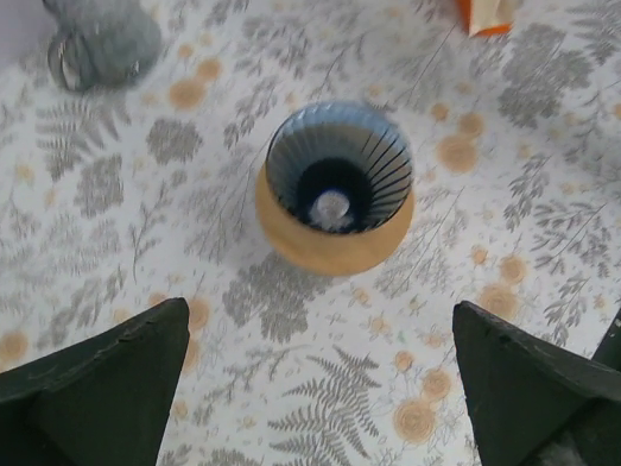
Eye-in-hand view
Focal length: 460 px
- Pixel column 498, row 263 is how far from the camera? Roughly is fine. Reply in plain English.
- Measured from the camera, pixel column 498, row 263 is 0.48 metres away.
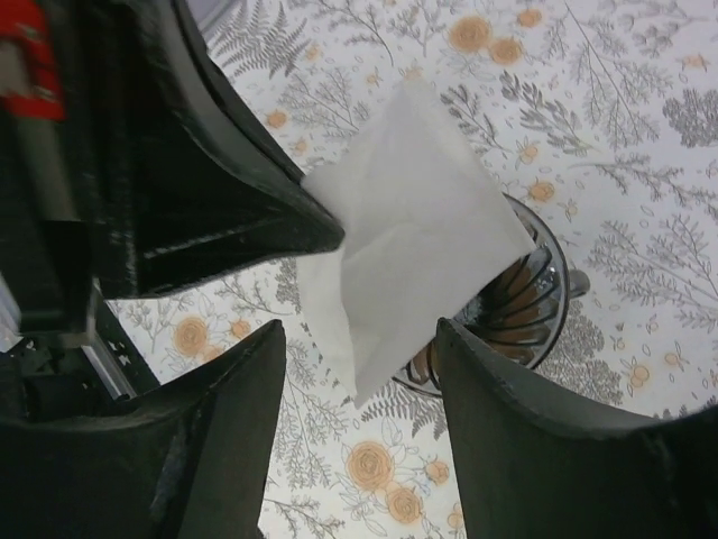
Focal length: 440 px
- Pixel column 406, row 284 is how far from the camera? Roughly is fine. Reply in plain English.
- Measured from the camera, pixel column 406, row 284 is 0.18 metres away.
